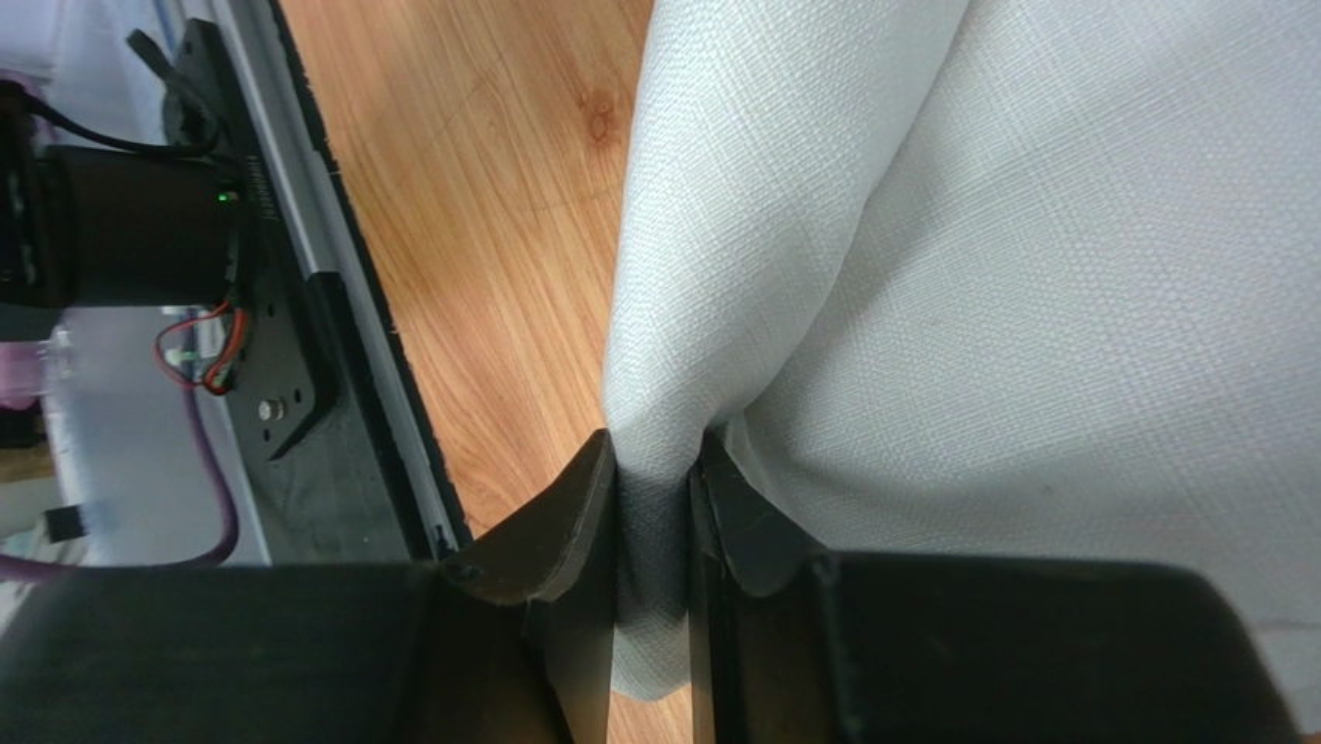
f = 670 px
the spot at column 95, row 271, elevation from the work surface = 6.3 centimetres.
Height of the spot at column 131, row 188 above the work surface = 4.9 centimetres.
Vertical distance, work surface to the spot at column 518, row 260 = 0.0 centimetres.
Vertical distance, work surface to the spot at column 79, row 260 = 6.7 centimetres.
